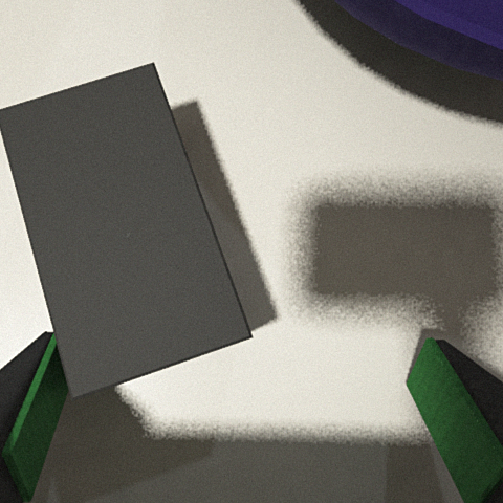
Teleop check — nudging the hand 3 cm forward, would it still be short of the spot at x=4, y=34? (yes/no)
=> yes
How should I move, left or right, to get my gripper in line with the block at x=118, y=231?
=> left
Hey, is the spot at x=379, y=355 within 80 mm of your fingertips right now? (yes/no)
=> yes
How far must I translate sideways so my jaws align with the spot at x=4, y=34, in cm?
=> left 7.2 cm
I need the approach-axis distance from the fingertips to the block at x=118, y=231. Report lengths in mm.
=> about 5 mm
